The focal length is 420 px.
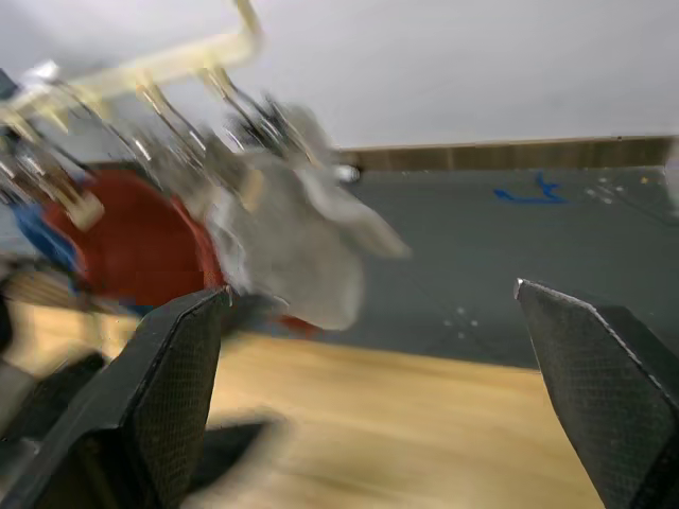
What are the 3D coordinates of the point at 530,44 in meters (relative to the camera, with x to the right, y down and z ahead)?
(0.401, -0.436, 0.850)

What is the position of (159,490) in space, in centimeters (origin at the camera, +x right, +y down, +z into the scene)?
(-2.8, 3.7, 6.4)

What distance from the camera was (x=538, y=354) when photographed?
97 millimetres

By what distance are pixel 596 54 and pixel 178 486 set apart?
3.450ft

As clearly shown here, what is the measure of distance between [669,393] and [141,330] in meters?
0.085

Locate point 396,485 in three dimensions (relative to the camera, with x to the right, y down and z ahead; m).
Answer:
(0.040, 0.161, 0.284)

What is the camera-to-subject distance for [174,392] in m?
0.070

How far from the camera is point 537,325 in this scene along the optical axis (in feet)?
0.317

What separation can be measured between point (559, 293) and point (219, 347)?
0.077 m

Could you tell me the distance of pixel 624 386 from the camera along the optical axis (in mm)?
66

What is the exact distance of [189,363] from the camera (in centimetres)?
7.7

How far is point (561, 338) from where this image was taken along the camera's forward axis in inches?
3.37

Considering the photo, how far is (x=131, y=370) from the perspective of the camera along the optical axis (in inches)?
2.52

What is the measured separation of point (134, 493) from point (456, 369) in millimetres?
275

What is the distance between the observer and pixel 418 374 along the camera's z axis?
0.313 metres

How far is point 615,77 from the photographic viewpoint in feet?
2.824
